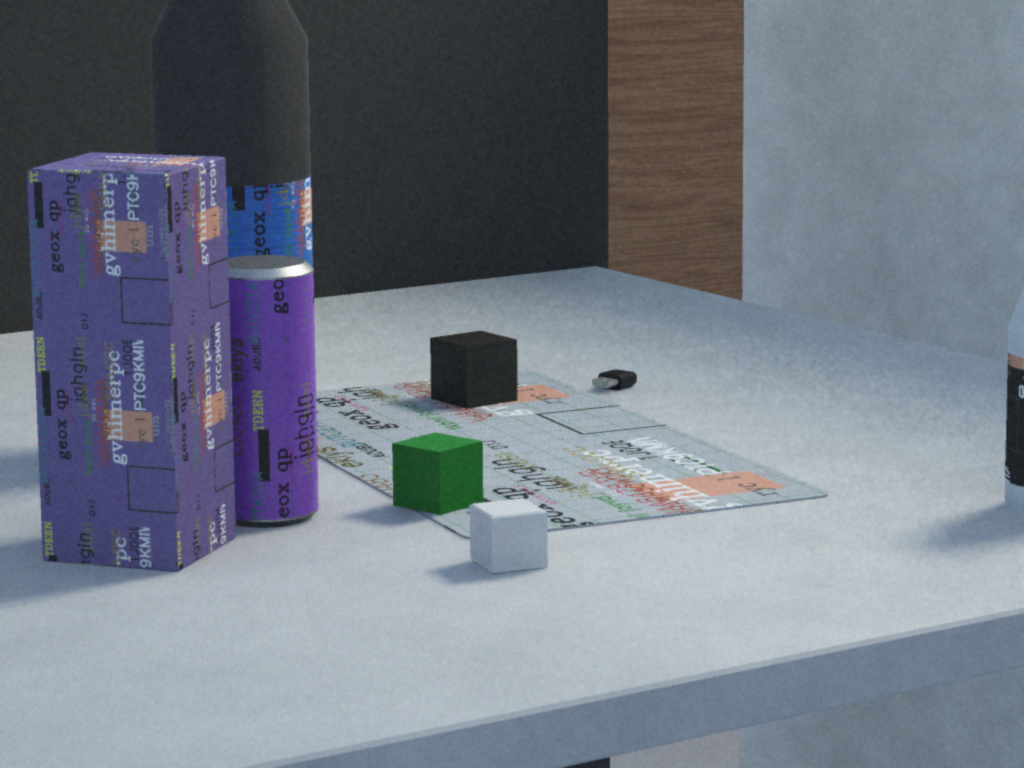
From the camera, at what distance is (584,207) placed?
2.332 metres

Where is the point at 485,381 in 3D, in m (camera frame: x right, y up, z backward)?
(-0.016, 0.002, -1.828)

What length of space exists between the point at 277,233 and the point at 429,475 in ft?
0.621

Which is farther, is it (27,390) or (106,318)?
(27,390)

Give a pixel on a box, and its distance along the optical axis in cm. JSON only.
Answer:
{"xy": [132, 359], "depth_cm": 144.8}

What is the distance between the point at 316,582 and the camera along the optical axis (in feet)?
4.735

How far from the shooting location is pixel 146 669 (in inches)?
51.43

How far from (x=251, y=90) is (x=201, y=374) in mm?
233

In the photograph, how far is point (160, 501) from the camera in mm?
1458

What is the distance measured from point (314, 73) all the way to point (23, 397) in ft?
1.376

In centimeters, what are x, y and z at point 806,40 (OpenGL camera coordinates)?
(22.8, 26.6, -234.5)

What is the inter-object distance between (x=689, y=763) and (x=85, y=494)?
232.7cm

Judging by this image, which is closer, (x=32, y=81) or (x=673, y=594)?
(x=673, y=594)

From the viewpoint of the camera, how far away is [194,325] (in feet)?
4.804

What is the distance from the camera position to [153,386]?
1448 millimetres

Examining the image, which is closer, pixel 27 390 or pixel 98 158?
pixel 98 158

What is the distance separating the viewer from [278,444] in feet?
5.040

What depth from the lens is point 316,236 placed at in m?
2.208
